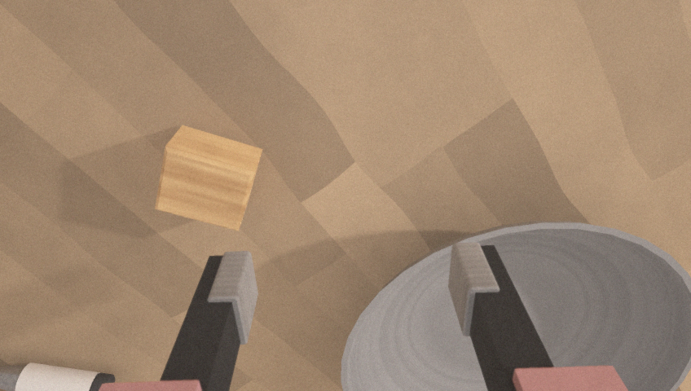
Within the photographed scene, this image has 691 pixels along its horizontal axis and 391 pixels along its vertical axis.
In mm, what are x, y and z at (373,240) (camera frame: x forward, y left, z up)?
(236, -14, -23)

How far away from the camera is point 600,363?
0.866ft

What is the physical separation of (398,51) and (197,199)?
10.4 centimetres

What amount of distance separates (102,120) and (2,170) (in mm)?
57

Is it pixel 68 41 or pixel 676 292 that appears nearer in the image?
pixel 68 41

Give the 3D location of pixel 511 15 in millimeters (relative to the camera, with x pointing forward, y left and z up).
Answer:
(183, -66, 72)

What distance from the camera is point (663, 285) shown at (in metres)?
0.218

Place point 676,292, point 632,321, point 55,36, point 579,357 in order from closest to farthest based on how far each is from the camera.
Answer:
point 55,36 → point 676,292 → point 632,321 → point 579,357

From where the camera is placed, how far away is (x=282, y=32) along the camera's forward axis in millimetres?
184

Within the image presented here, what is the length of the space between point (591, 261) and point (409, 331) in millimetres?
102

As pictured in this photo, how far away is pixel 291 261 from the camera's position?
0.241m

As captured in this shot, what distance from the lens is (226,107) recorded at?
0.199m

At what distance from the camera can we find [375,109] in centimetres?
20.1

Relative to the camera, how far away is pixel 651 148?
213 millimetres

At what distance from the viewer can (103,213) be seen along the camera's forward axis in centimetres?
22.4

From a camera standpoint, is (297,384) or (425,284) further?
(297,384)

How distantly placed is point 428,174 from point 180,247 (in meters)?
0.130
